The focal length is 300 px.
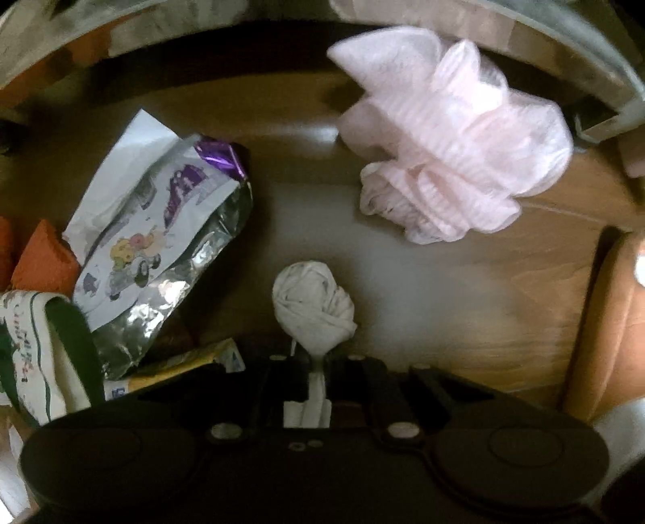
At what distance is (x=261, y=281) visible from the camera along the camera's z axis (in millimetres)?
181

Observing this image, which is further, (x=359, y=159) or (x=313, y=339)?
(x=359, y=159)

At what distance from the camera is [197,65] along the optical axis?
17.5 centimetres

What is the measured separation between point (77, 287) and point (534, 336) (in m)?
0.31

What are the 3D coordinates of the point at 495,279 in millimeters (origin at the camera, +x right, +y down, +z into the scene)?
(119, 3, 176)

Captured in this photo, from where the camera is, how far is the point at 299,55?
0.17m

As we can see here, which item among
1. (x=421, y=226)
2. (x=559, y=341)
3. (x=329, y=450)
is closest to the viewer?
(x=329, y=450)

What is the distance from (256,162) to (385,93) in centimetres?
9.5

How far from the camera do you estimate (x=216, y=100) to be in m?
0.18

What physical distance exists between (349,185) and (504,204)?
0.09 metres

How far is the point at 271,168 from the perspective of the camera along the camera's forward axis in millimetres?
178

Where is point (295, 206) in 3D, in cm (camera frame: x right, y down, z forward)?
(-1.3, -4.1, 17.9)

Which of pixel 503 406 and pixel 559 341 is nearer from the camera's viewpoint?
pixel 503 406

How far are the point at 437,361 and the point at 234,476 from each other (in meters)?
0.17

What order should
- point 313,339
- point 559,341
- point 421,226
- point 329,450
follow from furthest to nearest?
point 559,341 → point 421,226 → point 313,339 → point 329,450

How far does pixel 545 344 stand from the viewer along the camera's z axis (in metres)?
0.18

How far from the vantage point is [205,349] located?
17.0 centimetres

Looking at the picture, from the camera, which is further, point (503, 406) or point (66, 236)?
point (66, 236)

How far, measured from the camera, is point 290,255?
0.590 feet

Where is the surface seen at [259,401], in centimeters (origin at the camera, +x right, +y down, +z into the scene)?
(-1.4, 3.2, 7.0)

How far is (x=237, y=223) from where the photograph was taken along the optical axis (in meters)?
0.14

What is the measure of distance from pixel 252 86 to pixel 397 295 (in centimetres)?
17.0

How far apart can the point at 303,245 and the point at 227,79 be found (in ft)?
0.44
